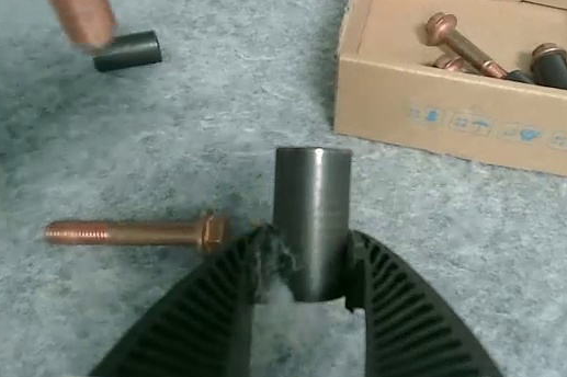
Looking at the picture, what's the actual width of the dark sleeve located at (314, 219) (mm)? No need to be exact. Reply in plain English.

My estimate is 20 mm.

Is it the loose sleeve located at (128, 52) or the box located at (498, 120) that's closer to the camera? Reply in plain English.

Going with the box.

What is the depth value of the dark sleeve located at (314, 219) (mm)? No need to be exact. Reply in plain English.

It's about 123 mm away.

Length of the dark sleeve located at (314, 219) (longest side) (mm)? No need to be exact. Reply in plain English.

Around 38 mm, longest side.

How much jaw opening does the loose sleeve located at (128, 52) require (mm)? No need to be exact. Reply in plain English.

18 mm

